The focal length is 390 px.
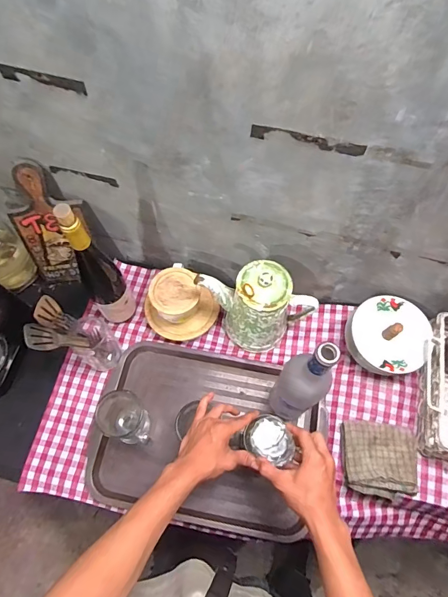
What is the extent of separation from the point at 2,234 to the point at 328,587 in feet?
2.674

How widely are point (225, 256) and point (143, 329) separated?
23.4 centimetres

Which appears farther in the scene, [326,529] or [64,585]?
[326,529]

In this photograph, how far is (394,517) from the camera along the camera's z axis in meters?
0.720

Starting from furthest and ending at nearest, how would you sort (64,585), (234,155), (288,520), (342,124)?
1. (288,520)
2. (234,155)
3. (342,124)
4. (64,585)

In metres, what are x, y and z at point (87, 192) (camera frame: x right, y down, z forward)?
(-0.255, -0.197, 0.722)

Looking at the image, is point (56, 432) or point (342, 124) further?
point (56, 432)

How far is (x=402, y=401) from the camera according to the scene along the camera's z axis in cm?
74.2

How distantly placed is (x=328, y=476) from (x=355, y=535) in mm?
290

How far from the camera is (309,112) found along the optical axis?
0.463 meters

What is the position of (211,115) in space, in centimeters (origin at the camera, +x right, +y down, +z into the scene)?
(-1.7, -23.7, 50.3)

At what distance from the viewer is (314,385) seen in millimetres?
562

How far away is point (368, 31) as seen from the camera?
1.215 ft

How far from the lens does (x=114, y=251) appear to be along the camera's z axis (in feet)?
2.856

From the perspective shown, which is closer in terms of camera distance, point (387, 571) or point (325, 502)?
point (325, 502)

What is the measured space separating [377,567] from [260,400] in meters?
0.938

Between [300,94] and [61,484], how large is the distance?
28.91 inches

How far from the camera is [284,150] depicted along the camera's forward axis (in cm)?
52.5

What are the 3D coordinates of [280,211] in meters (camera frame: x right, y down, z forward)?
(0.092, -0.143, 0.640)

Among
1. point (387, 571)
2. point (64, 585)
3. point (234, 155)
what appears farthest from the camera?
point (387, 571)

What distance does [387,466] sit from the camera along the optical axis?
0.680 meters

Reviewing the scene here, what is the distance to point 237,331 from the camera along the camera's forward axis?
774 mm

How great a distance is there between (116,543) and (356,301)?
1.995ft
